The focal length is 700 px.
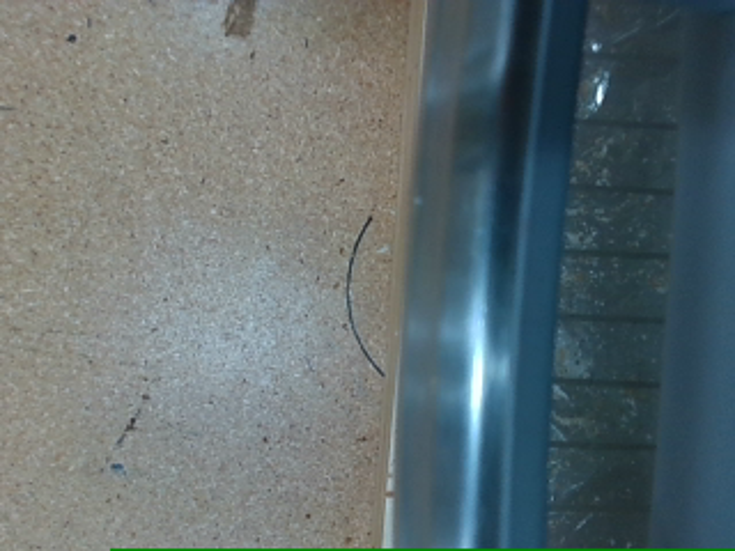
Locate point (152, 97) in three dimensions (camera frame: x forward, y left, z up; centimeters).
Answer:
(31.7, 10.1, 7.8)

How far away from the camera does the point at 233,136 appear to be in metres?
0.32

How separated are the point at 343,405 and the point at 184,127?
0.15 meters

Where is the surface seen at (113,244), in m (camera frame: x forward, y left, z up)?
(0.321, 0.120, 0.013)

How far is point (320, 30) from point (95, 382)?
0.626 feet

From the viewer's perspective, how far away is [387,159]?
0.33 metres

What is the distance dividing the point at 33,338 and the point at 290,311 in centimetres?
11.7

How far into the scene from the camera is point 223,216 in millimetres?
323

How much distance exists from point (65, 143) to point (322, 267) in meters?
0.13

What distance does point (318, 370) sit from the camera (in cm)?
33.1

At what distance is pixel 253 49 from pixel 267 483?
0.660 feet

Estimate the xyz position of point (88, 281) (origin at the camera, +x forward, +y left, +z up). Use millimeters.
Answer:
(322, 132, -4)

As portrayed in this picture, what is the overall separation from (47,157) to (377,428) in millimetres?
195

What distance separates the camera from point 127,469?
329 millimetres

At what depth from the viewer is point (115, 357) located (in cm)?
32.5

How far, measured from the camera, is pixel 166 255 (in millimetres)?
323

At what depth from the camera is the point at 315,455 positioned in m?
0.33

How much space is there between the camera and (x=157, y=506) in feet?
1.09
